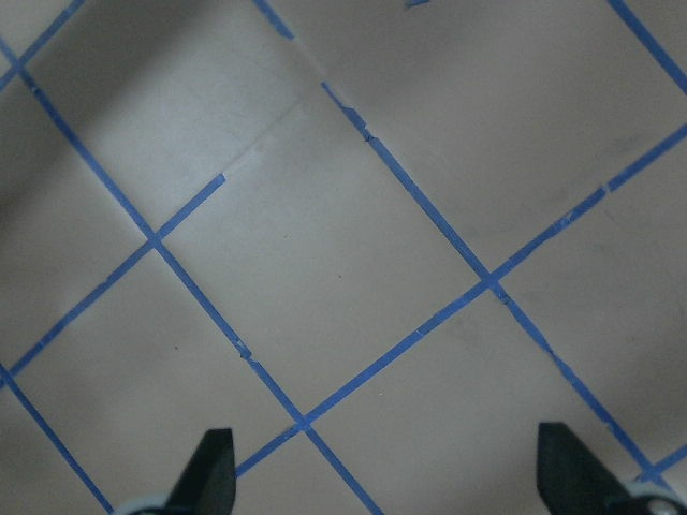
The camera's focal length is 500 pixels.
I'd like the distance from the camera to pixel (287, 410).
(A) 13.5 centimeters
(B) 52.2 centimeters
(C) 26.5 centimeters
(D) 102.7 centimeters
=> B
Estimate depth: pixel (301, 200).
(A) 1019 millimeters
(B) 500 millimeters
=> B
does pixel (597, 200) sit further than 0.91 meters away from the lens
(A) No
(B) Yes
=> A
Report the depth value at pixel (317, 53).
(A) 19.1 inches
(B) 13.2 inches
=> A
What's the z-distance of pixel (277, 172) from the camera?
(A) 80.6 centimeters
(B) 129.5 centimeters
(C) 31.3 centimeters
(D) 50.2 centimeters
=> D
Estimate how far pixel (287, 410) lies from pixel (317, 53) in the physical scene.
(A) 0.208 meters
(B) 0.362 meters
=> B
